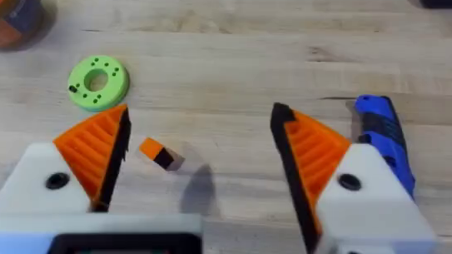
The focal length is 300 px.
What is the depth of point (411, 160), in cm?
39.6
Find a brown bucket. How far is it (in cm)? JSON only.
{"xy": [4, 26], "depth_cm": 45.4}
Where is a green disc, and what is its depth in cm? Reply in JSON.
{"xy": [96, 67], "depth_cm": 46.4}
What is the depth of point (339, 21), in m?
0.479
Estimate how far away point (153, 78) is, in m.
0.470
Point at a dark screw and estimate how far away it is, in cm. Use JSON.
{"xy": [57, 179], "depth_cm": 14.5}
